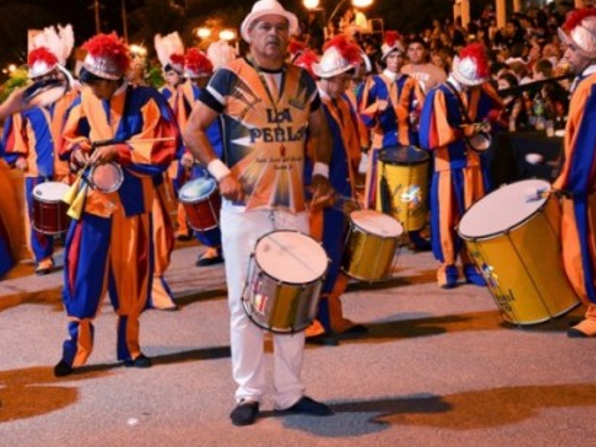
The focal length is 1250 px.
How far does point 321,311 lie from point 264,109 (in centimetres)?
245

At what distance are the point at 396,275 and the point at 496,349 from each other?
3.51m

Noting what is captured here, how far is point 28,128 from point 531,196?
238 inches

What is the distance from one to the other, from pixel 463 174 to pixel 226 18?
55.7 metres

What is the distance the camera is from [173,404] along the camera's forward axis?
6936 mm

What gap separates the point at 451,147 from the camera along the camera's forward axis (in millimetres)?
10565

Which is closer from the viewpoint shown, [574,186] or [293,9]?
[574,186]

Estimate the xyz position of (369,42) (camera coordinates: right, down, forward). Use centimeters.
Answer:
(156, -398, 2763)

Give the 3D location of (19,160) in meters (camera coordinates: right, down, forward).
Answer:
(-2.82, -0.64, 12.56)

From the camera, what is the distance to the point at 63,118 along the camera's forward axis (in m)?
9.22

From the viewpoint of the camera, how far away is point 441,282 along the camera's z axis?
34.8ft

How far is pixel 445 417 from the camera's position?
6.41 meters

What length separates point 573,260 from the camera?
8.18 metres

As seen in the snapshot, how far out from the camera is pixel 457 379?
7.22 m

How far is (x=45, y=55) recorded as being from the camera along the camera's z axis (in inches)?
427

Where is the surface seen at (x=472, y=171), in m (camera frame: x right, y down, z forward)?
(1.45, -0.43, 10.52)

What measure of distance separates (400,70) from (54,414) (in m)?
7.75

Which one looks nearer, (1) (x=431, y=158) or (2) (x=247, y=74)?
(2) (x=247, y=74)

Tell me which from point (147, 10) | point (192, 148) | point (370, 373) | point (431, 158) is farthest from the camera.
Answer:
point (147, 10)

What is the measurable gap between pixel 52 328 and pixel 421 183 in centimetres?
365

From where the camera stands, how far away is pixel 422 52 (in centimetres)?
1473

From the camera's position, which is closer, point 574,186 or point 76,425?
point 76,425

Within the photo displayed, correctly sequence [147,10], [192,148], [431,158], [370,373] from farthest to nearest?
[147,10] > [431,158] > [370,373] > [192,148]
